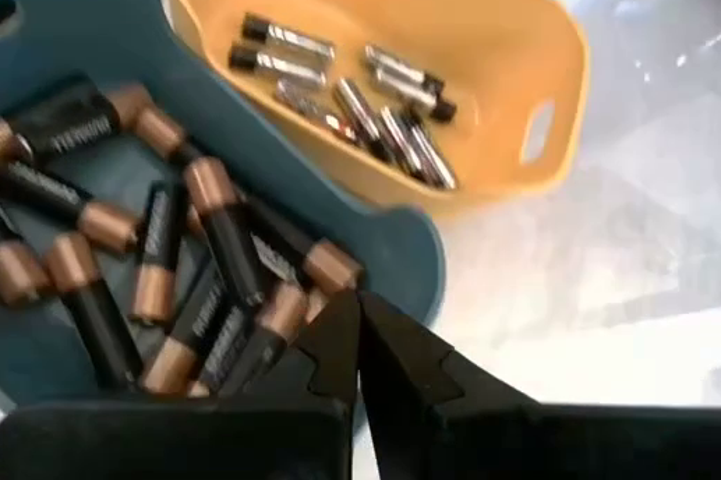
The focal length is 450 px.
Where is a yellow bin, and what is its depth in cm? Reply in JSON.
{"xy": [491, 35], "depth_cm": 20.8}
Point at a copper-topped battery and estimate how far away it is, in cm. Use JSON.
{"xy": [70, 116], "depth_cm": 15.6}
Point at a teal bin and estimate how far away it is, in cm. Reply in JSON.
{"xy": [49, 28], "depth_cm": 14.8}
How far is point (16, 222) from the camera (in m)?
0.15
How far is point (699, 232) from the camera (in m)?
0.26
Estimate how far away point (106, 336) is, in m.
0.14
